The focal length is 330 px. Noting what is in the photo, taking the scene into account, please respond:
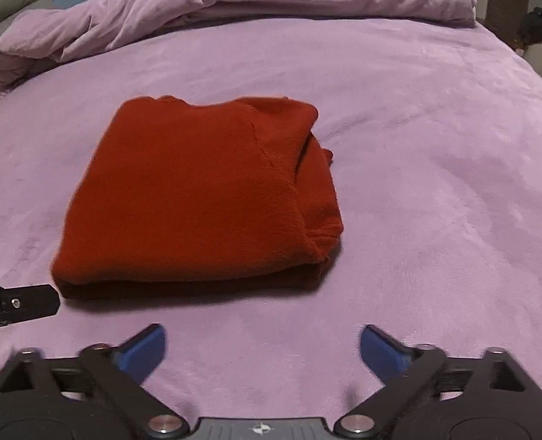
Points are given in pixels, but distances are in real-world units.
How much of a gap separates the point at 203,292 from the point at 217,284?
0.012 metres

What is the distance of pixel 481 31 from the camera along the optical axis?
0.635m

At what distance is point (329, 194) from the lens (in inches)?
9.68

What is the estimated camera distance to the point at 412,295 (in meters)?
0.205

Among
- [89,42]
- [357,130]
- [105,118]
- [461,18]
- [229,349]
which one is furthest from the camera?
[89,42]

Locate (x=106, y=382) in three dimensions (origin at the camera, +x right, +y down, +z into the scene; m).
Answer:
(-0.040, 0.039, 0.065)

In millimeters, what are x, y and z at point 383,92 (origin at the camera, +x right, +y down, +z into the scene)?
(153, -176, 402)

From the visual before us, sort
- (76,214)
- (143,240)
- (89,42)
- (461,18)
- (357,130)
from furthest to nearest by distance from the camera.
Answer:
(89,42) > (461,18) > (357,130) > (76,214) > (143,240)

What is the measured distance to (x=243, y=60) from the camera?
1.733ft

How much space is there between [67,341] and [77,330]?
1.3 centimetres

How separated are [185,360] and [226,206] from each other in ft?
0.358

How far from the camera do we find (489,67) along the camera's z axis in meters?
0.454

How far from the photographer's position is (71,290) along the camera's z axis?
23.2cm

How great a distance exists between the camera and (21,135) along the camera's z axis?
516 millimetres

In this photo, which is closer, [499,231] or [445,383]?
[445,383]

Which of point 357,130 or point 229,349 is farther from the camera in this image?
point 357,130

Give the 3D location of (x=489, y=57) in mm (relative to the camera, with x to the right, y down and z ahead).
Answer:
(442, -342, 490)

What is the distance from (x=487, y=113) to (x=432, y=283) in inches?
11.91

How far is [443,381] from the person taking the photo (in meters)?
0.074

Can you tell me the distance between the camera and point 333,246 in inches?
8.57

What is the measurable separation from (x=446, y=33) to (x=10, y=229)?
908 millimetres

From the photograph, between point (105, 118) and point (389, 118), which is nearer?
point (389, 118)

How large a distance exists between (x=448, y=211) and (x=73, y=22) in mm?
1122
